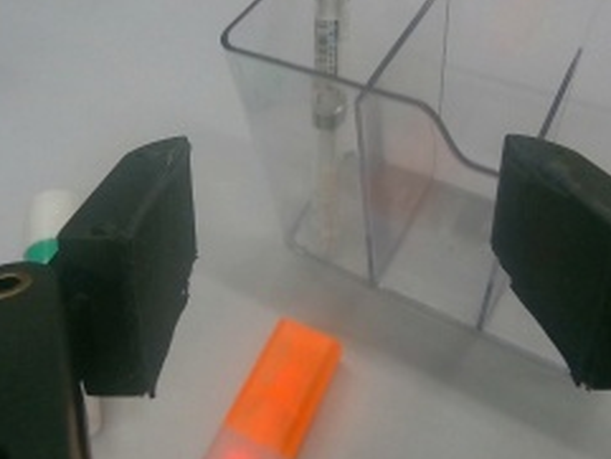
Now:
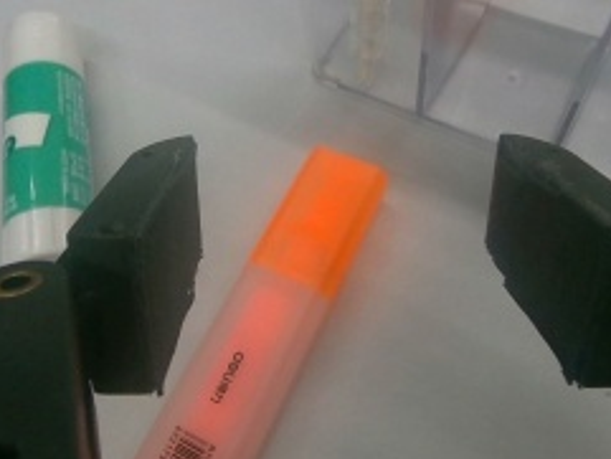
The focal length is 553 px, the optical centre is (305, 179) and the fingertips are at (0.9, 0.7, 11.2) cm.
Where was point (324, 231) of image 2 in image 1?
[286, 396]
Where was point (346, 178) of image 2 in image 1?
[305, 347]
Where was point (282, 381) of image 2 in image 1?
out of view
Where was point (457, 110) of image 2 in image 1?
[404, 277]
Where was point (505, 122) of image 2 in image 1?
[444, 288]
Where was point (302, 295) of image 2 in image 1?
[267, 458]
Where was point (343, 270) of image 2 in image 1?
[302, 431]
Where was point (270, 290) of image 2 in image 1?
[240, 452]
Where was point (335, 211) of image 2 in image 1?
[296, 380]
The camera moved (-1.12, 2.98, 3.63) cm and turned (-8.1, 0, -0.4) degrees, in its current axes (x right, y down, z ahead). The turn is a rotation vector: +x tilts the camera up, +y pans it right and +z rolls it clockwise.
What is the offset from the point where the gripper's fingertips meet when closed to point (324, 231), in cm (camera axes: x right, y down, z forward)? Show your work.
Match in image 1: (286, 396)
Lens distortion: small
With the camera's turn undone = (286, 396) rotated by (8.1, 0, 0.4) degrees = (286, 310)
Parallax in y = 310 - 231 = 79 px
Pixels from centre = 310 - 179 = 131 px
Depth = (focal length × move down - pixels from centre × move ahead) / parallax = (553 × 2.98 - 131 × 3.63) / 79 = (1647.94 - 475.53) / 79 = 1172.41 / 79 = 14.8 cm
Right of the camera = (x - centre x) × depth / focal length = (324 - 305) × 14.8 / 553 = 0.5 cm
Down from the camera = (y - centre y) × depth / focal length = (231 - 179) × 14.8 / 553 = 1.4 cm
From the fingertips = (right, down, depth) - fingertips = (0.5, 1.4, 14.8) - (0.9, 0.7, 11.2) = (-0.4, 0.7, 3.6) cm
Is that point where the fingertips would close? no
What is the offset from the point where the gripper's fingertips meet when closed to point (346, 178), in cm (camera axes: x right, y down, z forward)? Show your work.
Match in image 1: (305, 347)
Lens distortion: small
With the camera's turn undone = (305, 347) rotated by (8.1, 0, 0.4) degrees = (304, 265)
Parallax in y = 265 - 178 = 87 px
Pixels from centre = 265 - 179 = 86 px
Depth = (focal length × move down - pixels from centre × move ahead) / parallax = (553 × 2.98 - 86 × 3.63) / 87 = (1647.94 - 312.18) / 87 = 1335.76 / 87 = 15.4 cm
Right of the camera = (x - centre x) × depth / focal length = (346 - 305) × 15.4 / 553 = 1.1 cm
Down from the camera = (y - centre y) × depth / focal length = (178 - 179) × 15.4 / 553 = 0.0 cm
From the fingertips = (right, down, depth) - fingertips = (1.1, 0.0, 15.4) - (0.9, 0.7, 11.2) = (0.2, -0.7, 4.2) cm
Is that point where the fingertips would close? no
